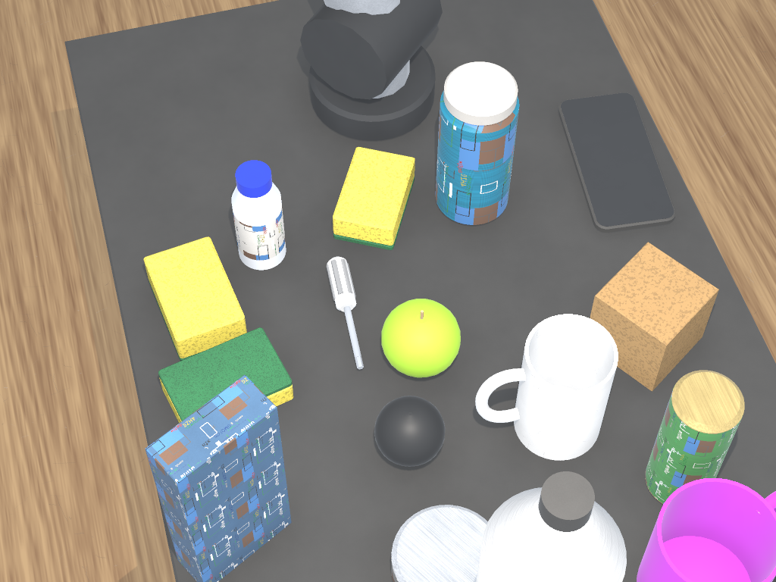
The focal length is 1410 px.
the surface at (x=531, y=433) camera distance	44.6 inches
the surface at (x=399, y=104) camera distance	51.9 inches
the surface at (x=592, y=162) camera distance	51.8 inches
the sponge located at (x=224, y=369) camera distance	45.8 inches
